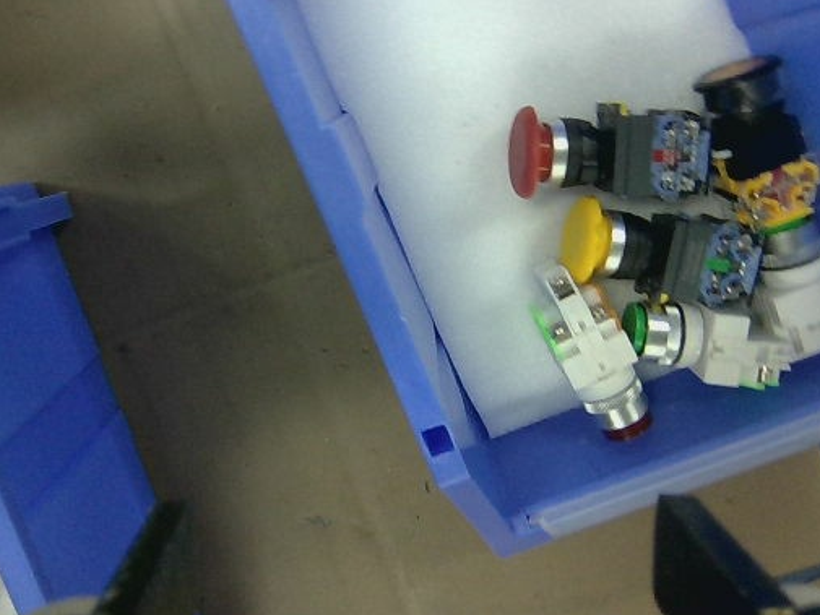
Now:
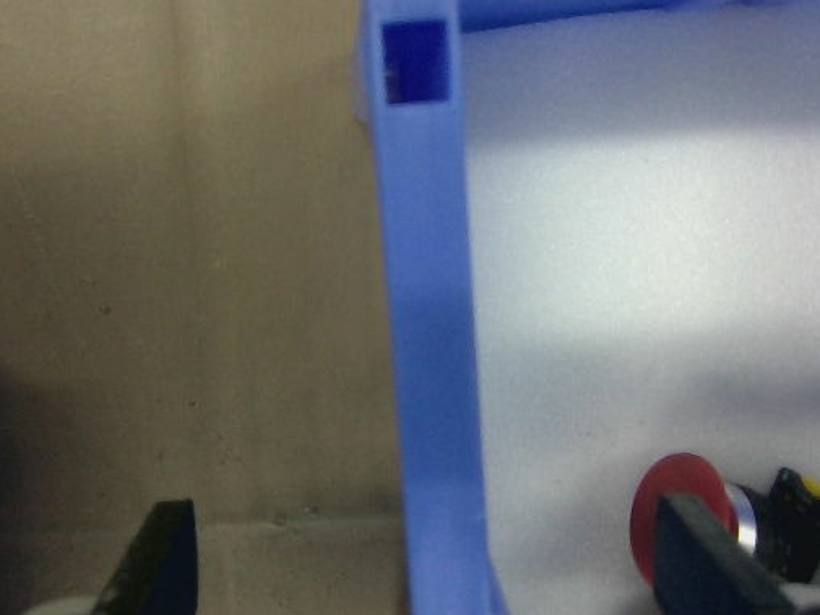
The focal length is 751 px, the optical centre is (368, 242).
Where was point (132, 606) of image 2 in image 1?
on the gripper
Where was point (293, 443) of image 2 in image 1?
[299, 208]
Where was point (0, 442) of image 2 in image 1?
[124, 265]
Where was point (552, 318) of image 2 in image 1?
[417, 59]
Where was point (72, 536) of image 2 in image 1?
[186, 313]
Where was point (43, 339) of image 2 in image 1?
[128, 191]
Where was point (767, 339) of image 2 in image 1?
[559, 25]
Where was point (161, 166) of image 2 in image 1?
[161, 58]
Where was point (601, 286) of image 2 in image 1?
[440, 28]
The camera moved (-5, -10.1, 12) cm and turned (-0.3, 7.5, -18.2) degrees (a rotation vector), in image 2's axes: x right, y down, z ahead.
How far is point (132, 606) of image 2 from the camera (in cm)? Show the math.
In image 1: it moves with the camera, so can't triangulate
Depth ≈ 10.9 cm
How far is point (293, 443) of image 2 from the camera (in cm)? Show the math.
In image 1: (299, 208)
Lens distortion: small
With the camera's turn undone = (299, 208) rotated by (0.3, -7.5, 18.2) degrees = (215, 167)
Shift in y = 167 − 443 = -276 px
Pixels from centre = 167 − 242 = -75 px
Depth = (focal length × move down − pixels from centre × move ahead) / shift = (751 × (-10.1) − (-75) × 12) / (-276) = (-7585.1 − (-900)) / (-276) = -6685.1 / (-276) = 24.2 cm
